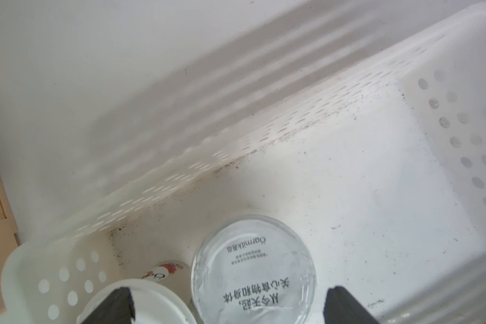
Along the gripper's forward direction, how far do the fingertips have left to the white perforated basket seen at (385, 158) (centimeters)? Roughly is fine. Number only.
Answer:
12
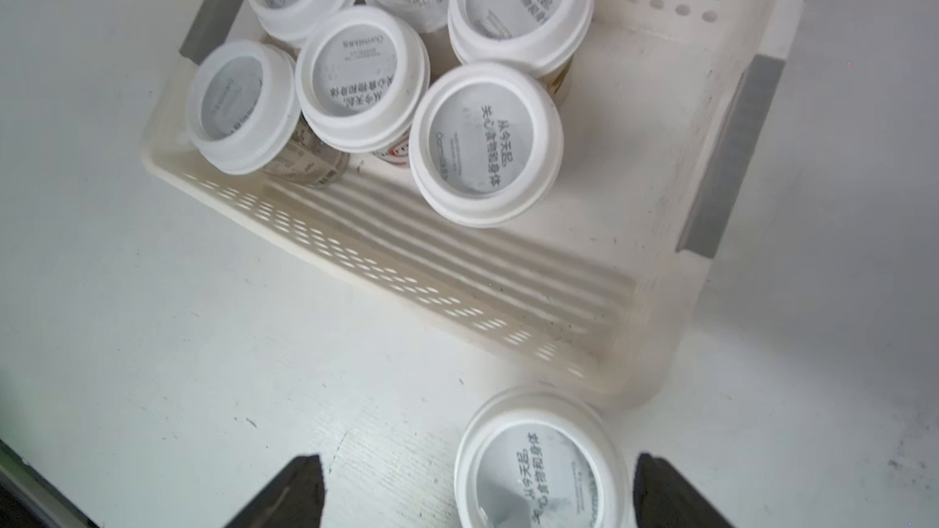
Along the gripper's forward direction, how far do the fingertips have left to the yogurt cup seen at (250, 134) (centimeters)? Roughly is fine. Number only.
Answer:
15
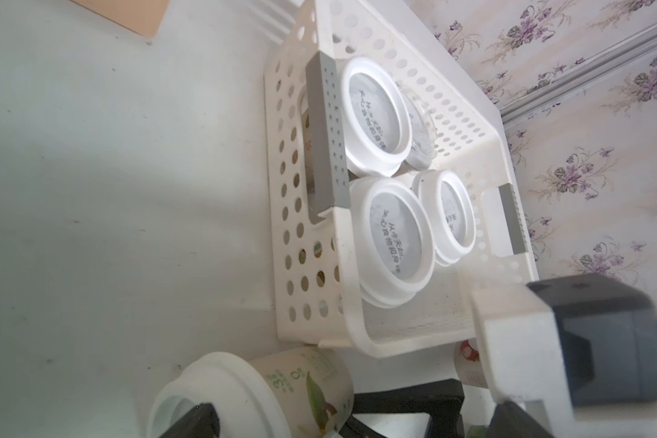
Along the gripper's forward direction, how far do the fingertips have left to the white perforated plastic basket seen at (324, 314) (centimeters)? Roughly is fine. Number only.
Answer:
6
